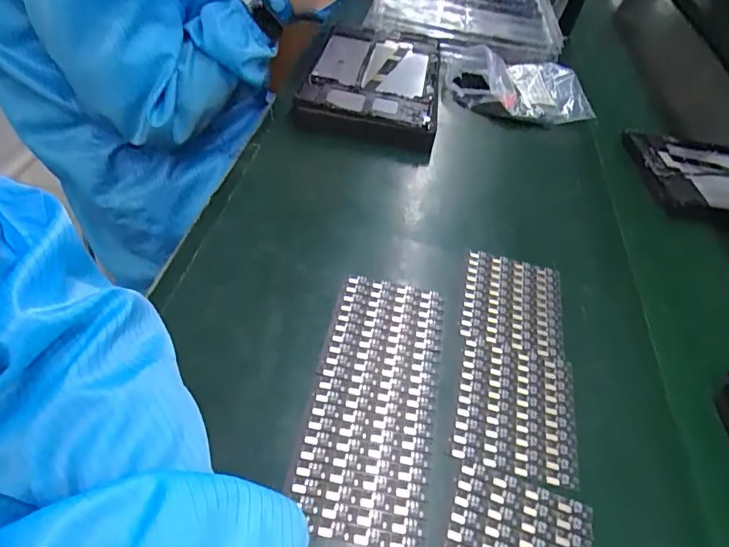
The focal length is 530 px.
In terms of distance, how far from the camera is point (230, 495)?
0.240m

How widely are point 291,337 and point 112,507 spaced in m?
0.176

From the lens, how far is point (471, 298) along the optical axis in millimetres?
431

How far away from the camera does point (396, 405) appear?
353 mm

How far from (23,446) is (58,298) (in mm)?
73

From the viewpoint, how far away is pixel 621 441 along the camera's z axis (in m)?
0.360

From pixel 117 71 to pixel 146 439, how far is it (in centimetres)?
45.5

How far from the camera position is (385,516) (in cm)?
30.1

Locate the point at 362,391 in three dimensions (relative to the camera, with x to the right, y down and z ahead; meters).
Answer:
(-0.001, 0.080, 0.357)

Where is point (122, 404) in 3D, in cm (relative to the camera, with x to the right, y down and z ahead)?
(-11.6, 6.3, 25.3)

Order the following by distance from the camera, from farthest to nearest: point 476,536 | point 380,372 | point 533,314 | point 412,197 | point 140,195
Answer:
point 140,195, point 412,197, point 533,314, point 380,372, point 476,536

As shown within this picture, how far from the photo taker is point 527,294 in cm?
44.6

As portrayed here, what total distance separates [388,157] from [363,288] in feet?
0.669

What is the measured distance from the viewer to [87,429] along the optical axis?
0.247m

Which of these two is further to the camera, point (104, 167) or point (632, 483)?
point (104, 167)

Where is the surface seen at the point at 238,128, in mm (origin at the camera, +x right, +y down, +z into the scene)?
(-193, -223, 807)

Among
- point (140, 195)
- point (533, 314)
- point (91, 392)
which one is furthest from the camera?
point (140, 195)

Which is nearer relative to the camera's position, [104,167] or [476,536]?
[476,536]

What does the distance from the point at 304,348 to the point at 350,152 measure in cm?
26.4

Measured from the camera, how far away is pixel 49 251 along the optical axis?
0.886ft

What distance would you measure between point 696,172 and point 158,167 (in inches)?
26.04

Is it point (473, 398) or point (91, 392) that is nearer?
point (91, 392)

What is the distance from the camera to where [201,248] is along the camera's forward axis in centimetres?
43.0
